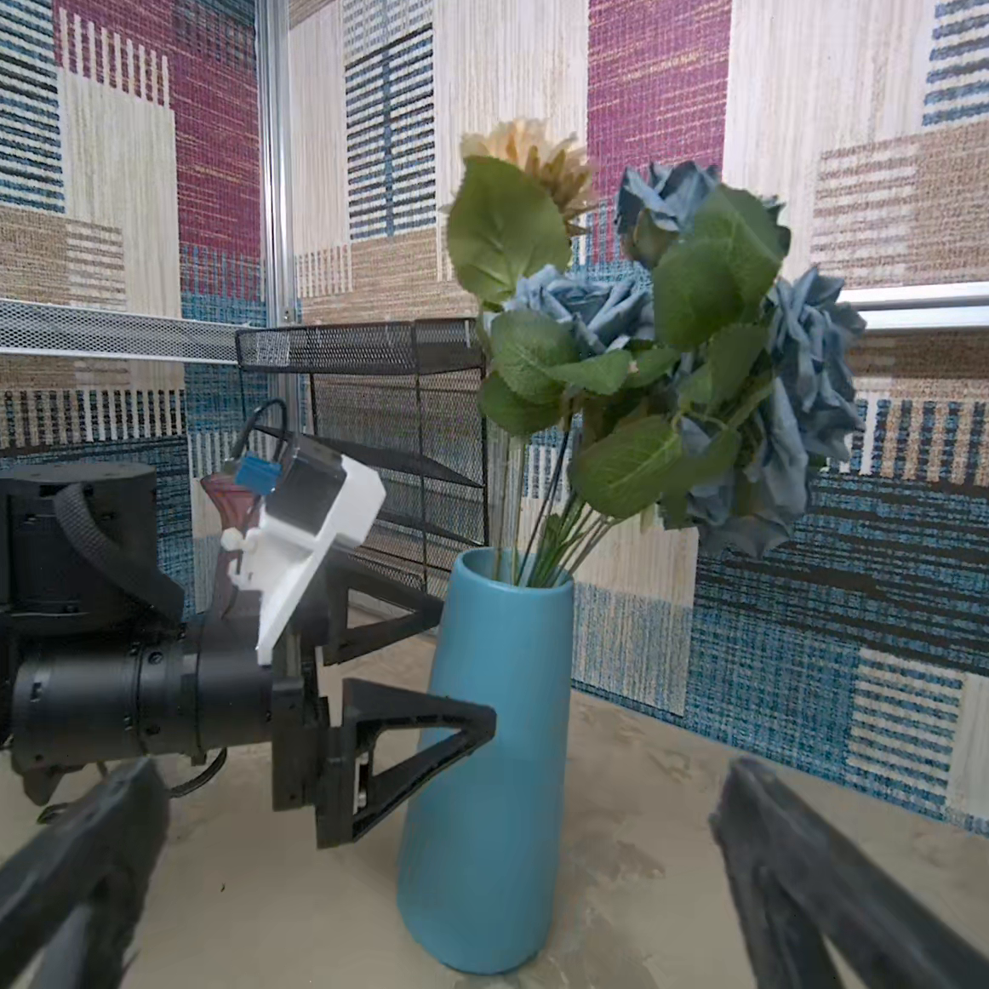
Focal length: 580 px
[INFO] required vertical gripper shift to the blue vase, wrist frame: Down by 21 centimetres
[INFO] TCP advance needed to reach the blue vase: 14 centimetres
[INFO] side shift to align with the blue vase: Right by 3 centimetres
